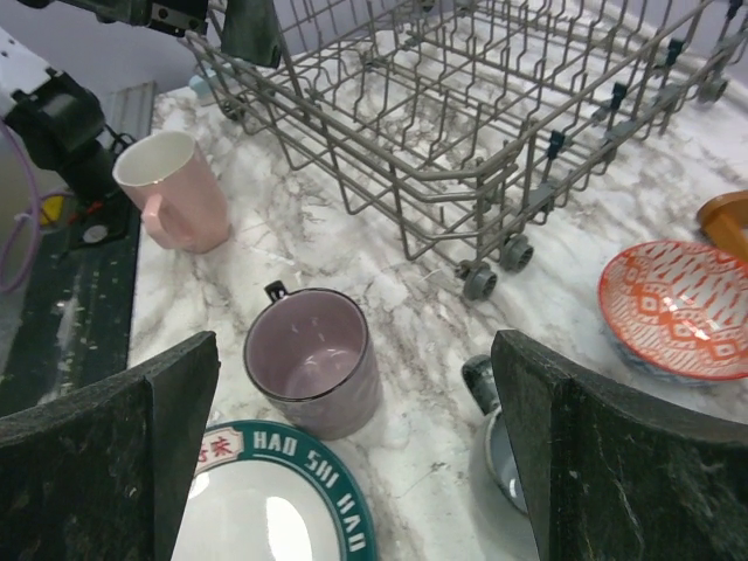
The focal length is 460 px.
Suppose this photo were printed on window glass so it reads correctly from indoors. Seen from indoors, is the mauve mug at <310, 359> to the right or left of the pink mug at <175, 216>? right
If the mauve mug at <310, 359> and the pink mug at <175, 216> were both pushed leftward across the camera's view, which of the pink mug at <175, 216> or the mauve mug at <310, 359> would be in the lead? the pink mug
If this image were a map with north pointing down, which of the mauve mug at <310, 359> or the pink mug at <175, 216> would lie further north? the mauve mug
